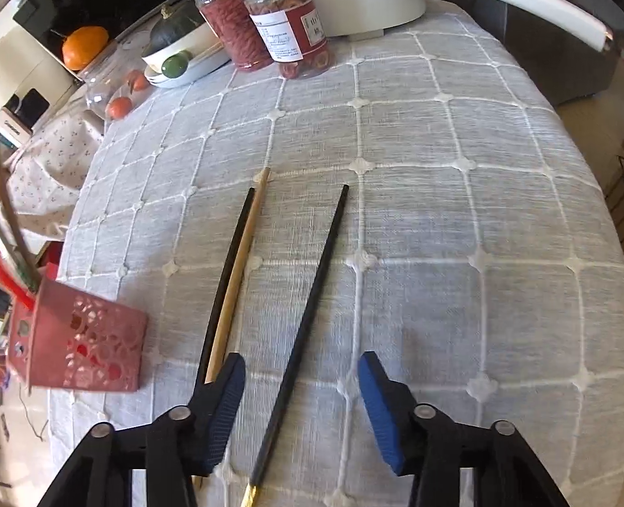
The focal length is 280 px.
As far as I can tell, the basket at x=82, y=341 is 13.0cm from the camera.
The distance from the camera to the black chopstick at x=308, y=327 is 15.3cm.
The scene depth at the spot at pixel x=241, y=350 is 15.9cm.
The camera sees the spot at pixel x=261, y=314 at a depth of 16.5cm.
The range from the camera to the wooden chopstick at x=240, y=268 is 17.7cm.
Comparing the spot at pixel x=133, y=459 and the spot at pixel x=424, y=90, the smaller distance from the camera belongs to the spot at pixel x=133, y=459.
The distance from the camera to the spot at pixel x=455, y=284 is 14.0cm.
Measured from the camera, the spot at pixel x=121, y=109 is 33.9cm away.
